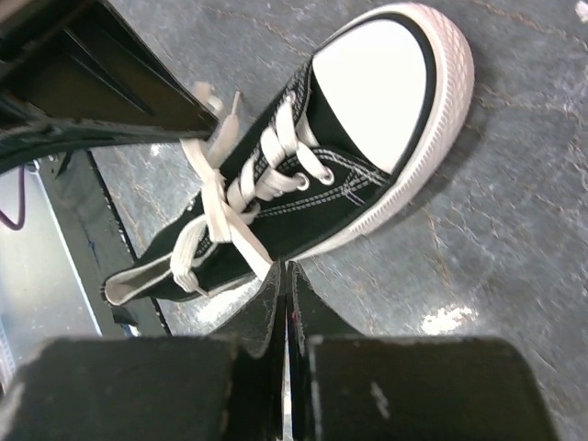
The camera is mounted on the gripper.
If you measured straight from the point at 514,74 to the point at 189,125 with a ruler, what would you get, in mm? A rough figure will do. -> 156 millimetres
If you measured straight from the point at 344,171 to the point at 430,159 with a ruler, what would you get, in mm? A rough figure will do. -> 38 millimetres
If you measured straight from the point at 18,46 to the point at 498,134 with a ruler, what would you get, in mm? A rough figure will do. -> 204 millimetres
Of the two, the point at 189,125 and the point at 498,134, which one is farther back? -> the point at 189,125
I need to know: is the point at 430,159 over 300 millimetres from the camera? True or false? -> false
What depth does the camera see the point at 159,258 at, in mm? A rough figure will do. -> 235 millimetres
